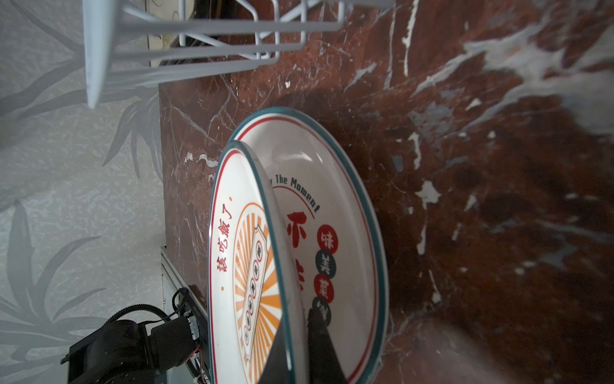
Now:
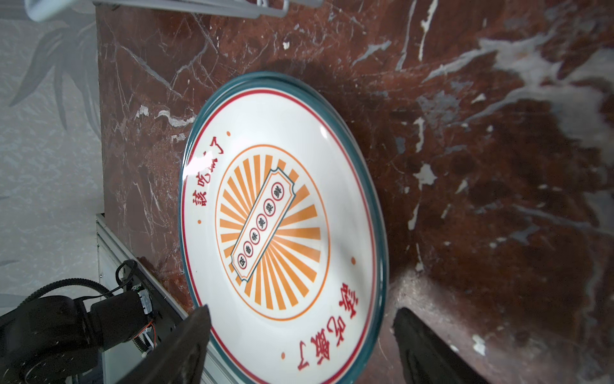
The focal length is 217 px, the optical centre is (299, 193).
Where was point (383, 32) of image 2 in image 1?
[367, 56]
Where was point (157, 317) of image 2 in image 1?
[203, 343]
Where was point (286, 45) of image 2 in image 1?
[287, 84]
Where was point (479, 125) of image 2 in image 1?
[479, 132]
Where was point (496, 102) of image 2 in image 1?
[494, 104]
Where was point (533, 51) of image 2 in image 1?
[526, 43]
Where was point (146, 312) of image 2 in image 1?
[194, 338]
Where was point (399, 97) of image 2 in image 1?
[391, 115]
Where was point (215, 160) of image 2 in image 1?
moved
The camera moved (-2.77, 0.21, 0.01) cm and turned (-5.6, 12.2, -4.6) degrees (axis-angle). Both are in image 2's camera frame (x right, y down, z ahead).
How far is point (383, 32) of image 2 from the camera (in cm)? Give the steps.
Same point in image 1: (367, 56)
Lens distortion: small, but non-square pixels can throw off triangulation
Depth: about 12.0 cm
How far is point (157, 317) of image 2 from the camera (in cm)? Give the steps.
Same point in image 1: (203, 343)
Lens distortion: small, but non-square pixels can throw off triangulation
Depth: about 32.0 cm
